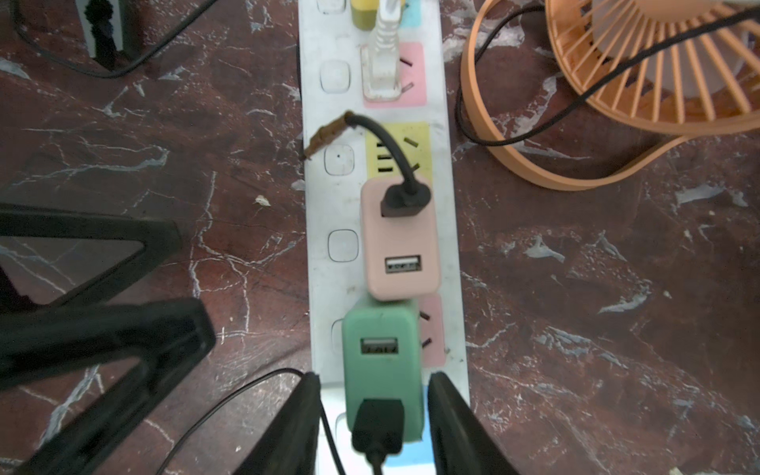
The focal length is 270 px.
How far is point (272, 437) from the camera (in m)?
0.07
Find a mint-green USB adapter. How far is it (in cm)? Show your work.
Pixel: (381, 325)
Edge pixels: (344, 370), (420, 367)
Size in pixels = √((420 - 344)² + (370 - 367)²) = 76 px
True size ≈ 2.5 cm
Depth = focal length · true size / size in pixels = 270 · 2.5 / 76 = 8.9 cm
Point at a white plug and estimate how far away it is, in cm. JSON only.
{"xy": [381, 70], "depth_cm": 12.8}
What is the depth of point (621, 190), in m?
0.17
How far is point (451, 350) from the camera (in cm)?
13.4
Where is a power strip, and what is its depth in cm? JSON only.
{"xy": [341, 165], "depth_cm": 14.0}
